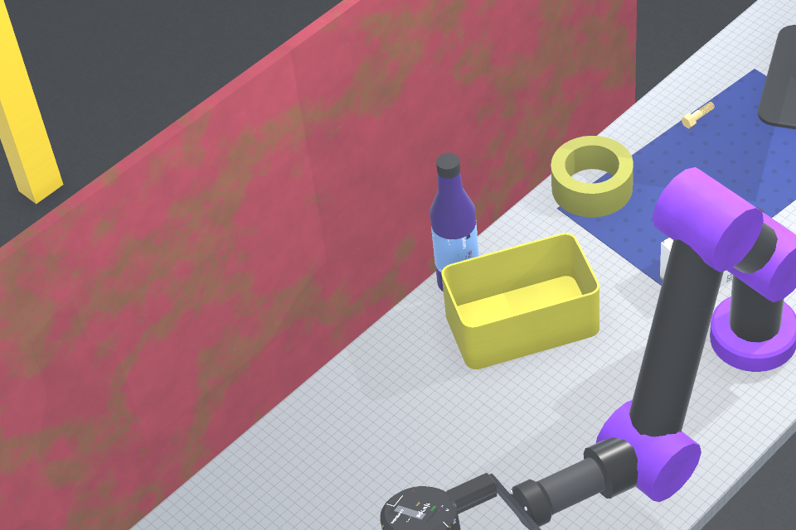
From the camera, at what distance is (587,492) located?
2082mm

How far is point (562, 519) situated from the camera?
7.094ft

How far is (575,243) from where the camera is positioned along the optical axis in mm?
2349

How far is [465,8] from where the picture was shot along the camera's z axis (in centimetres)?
280.8

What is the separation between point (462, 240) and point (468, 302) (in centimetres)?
10.8

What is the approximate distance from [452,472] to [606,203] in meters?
0.481

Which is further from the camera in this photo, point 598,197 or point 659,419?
point 598,197

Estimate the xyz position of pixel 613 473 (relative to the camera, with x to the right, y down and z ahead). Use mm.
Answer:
(253, 244, 2078)

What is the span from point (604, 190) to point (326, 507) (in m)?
0.607

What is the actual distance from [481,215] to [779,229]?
1.048 m

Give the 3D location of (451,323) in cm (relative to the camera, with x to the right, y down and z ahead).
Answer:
(7.1, 7.8, 235.9)

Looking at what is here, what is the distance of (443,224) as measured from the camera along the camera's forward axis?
7.591 ft

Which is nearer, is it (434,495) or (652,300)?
(434,495)

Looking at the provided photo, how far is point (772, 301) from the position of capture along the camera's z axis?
2219mm

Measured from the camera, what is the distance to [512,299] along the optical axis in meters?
2.400

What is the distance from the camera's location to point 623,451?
6.847 feet

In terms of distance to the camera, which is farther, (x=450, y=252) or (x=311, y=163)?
(x=311, y=163)
